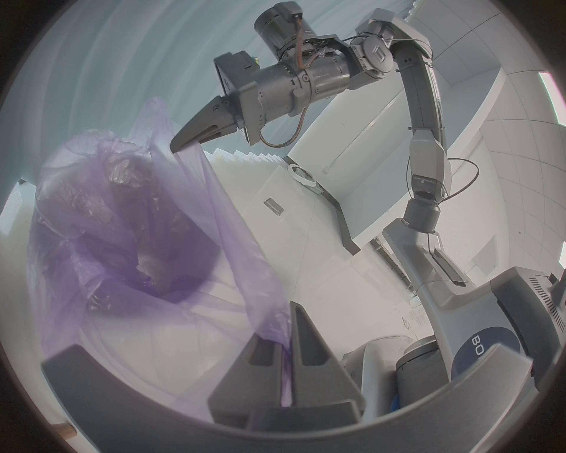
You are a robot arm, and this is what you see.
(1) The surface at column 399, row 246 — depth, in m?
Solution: About 0.268 metres.
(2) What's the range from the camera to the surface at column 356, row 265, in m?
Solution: About 1.072 metres.
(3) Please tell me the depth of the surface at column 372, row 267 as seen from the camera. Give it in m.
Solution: About 1.321 metres.
